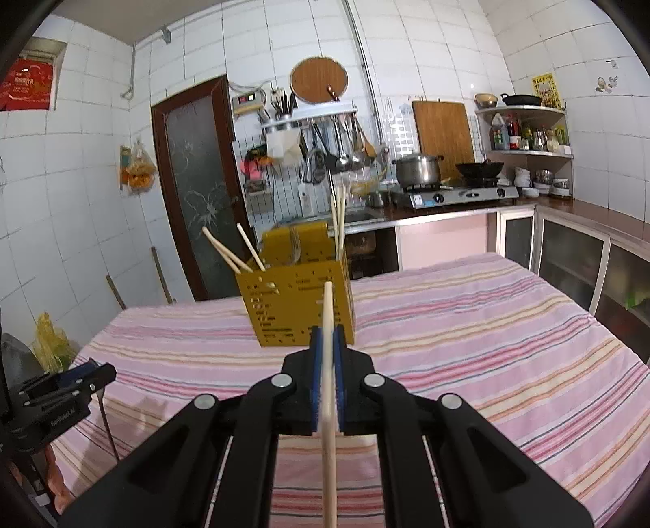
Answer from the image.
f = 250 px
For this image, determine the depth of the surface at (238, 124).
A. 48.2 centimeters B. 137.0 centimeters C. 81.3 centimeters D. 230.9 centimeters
B

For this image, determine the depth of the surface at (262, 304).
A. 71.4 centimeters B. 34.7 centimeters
B

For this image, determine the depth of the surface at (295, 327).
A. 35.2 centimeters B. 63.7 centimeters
A

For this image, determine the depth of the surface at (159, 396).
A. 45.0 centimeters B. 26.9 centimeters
B

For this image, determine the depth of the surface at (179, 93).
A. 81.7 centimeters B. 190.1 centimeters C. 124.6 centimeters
C

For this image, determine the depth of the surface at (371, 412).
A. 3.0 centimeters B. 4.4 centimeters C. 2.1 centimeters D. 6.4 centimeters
D

